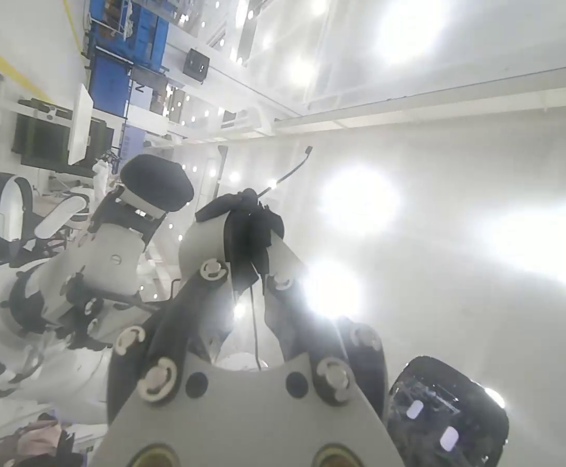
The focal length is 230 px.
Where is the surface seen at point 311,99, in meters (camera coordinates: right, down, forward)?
(0.558, -2.851, 4.865)

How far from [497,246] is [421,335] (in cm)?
145.9

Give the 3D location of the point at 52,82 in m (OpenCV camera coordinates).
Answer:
(-3.152, -2.067, 2.653)

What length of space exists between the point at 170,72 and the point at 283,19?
2.956m

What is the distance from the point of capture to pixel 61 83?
2.992 meters

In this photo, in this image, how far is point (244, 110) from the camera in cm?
630.9

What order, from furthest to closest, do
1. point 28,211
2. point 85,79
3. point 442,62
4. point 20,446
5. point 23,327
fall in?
point 85,79, point 442,62, point 20,446, point 28,211, point 23,327

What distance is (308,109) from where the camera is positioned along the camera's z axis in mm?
5005

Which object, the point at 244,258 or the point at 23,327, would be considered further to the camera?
the point at 23,327

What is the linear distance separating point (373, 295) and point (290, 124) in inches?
151.65

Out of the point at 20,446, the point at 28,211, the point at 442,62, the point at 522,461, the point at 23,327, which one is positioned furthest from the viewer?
the point at 442,62

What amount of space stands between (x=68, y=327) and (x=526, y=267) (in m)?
3.974

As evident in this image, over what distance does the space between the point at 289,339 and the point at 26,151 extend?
3346mm

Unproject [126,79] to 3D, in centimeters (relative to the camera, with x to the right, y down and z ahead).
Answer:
(-347.3, -341.1, 449.9)

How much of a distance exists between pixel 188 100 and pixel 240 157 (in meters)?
2.392

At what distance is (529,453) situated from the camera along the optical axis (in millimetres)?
2865

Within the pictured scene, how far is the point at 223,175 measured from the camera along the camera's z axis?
6.580 m

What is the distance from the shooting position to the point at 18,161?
2010 millimetres

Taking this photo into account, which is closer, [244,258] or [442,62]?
[244,258]

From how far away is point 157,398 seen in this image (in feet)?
0.178

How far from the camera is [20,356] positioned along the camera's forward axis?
0.156 meters

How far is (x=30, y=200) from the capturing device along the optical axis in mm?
1715
